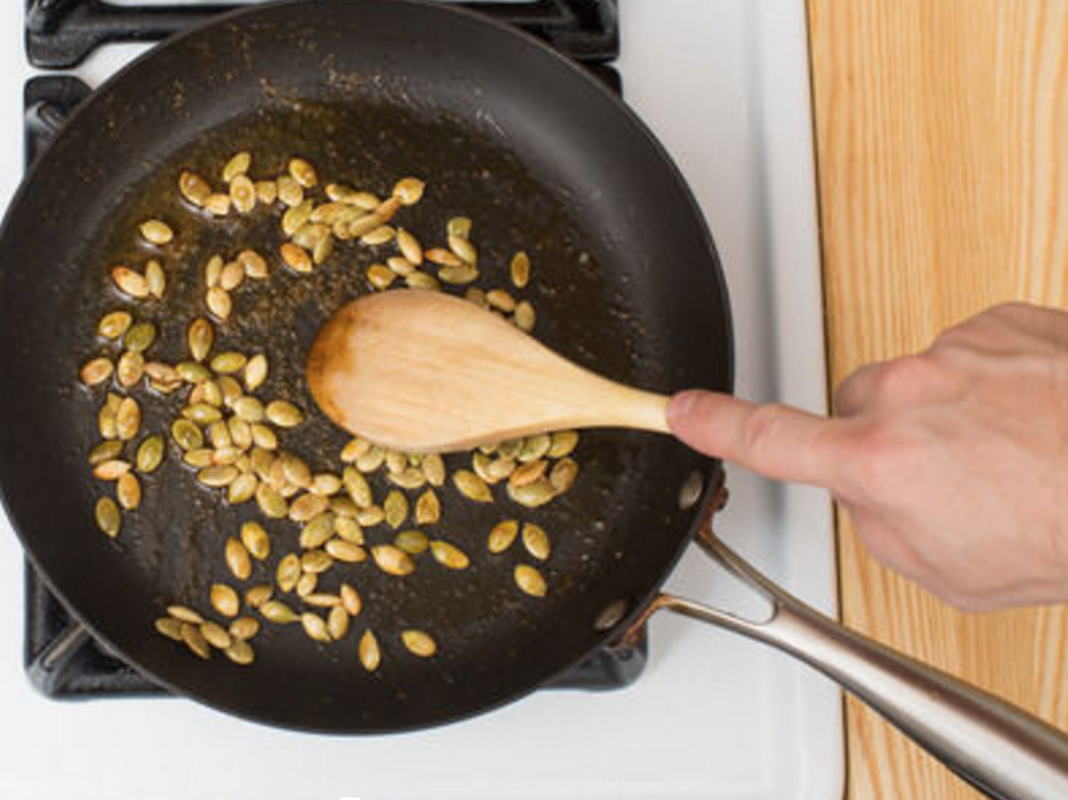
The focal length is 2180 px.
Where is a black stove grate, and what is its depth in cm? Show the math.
Position in the image: (62, 631)
Edges: (23, 97), (554, 685)
Size in the image = sqrt((554 - 23)^2 + (685 - 97)^2) = 792 px
Real size ≈ 27.7 cm
Distance from the camera = focal length * real size / size in the image = 2180 * 27.7 / 792 = 76.2 cm
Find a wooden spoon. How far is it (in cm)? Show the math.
Position in the image: (457, 376)
Edges: (308, 353), (665, 412)
Size in the image = sqrt((665 - 308)^2 + (412 - 353)^2) = 362 px
Real size ≈ 12.6 cm
Distance from the camera = focal length * real size / size in the image = 2180 * 12.6 / 362 = 75.9 cm
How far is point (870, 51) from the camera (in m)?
0.811
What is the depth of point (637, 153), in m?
0.795
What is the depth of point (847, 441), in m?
0.683
